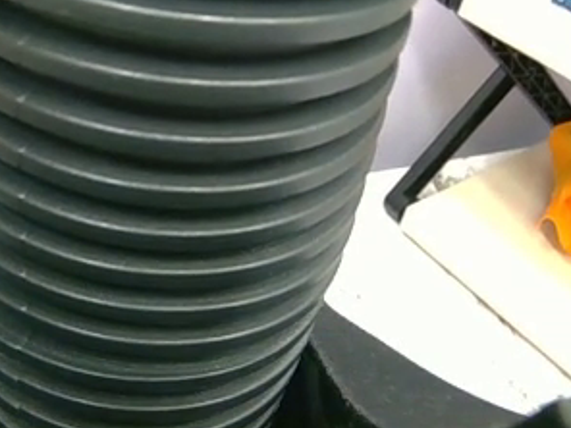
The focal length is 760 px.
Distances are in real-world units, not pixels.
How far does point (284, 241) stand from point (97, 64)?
0.089 feet

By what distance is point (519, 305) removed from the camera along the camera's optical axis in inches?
23.54

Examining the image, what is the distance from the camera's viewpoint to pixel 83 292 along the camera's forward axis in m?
0.072

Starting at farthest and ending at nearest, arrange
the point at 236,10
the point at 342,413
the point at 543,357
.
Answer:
the point at 543,357 → the point at 342,413 → the point at 236,10

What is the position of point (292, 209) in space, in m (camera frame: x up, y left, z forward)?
(0.001, 0.000, 0.073)

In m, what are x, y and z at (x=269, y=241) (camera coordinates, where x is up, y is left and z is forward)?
(-0.003, 0.002, 0.074)

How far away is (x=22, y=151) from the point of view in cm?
6.4

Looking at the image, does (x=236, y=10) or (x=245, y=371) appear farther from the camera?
(x=245, y=371)

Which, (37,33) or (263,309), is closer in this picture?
(37,33)

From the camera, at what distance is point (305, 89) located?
6.3 centimetres

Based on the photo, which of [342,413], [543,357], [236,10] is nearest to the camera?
[236,10]

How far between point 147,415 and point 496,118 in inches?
26.99

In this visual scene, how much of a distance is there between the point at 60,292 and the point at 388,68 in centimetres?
3.8

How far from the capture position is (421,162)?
669 mm

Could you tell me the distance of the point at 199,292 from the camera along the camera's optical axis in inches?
2.92

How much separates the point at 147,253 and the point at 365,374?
3.3 cm

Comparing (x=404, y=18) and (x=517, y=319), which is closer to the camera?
(x=404, y=18)

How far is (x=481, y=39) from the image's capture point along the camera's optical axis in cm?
58.4

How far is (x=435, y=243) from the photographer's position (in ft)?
2.110

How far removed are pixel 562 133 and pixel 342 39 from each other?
654mm

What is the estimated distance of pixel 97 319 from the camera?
74 mm

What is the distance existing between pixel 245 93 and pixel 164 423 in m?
0.040

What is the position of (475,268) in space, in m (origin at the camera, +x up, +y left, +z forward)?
(-0.042, -0.145, 0.622)
